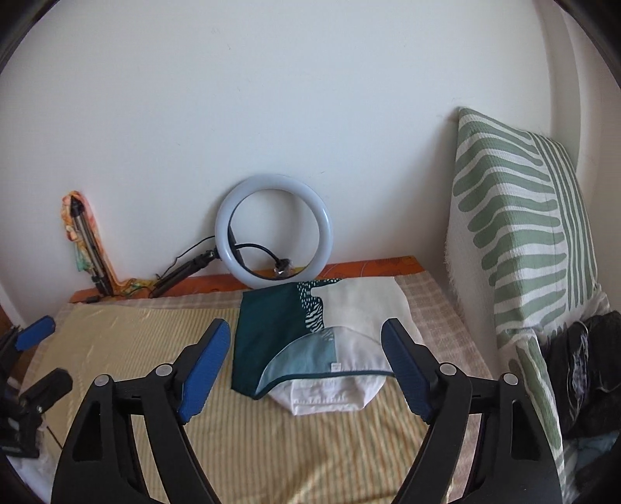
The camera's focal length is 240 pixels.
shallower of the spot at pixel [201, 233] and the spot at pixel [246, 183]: The spot at pixel [246, 183].
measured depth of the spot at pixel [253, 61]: 0.328 meters.
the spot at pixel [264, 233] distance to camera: 0.527 meters.
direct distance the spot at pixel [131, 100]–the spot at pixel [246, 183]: 0.342 meters.
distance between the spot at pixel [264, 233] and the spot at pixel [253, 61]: 0.374 meters.
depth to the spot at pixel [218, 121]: 0.389 meters.
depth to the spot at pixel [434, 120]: 0.416 meters.
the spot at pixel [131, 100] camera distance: 0.318 meters.
